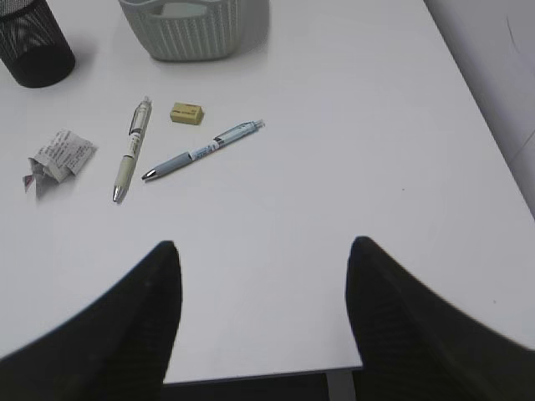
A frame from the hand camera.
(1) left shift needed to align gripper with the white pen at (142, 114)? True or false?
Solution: True
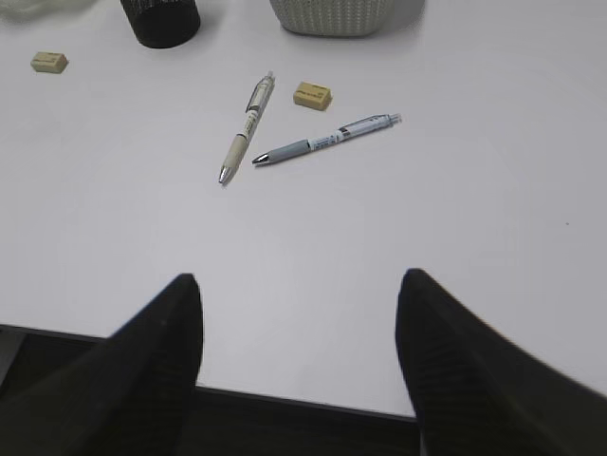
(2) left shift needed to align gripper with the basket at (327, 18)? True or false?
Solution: False
